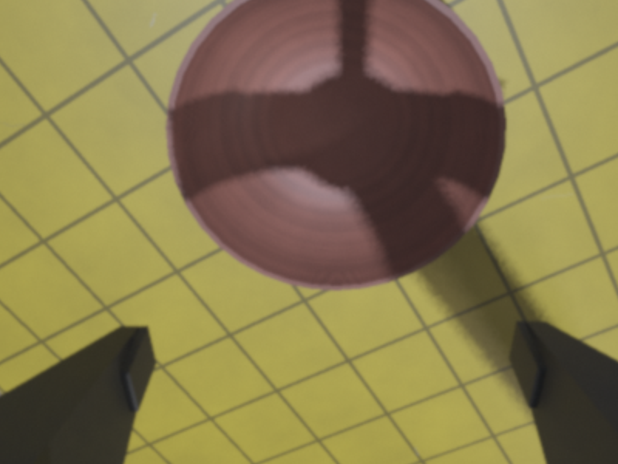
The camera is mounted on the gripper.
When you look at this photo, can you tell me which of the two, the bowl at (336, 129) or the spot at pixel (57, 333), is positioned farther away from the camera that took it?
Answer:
spot at pixel (57, 333)
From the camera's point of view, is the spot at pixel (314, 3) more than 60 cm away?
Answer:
no
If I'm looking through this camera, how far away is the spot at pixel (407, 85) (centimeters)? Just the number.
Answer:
28.4
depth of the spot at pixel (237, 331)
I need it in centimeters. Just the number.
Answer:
37.5
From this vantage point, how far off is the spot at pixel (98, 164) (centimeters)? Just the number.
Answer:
31.9
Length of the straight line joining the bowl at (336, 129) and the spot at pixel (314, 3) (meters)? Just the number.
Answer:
0.068
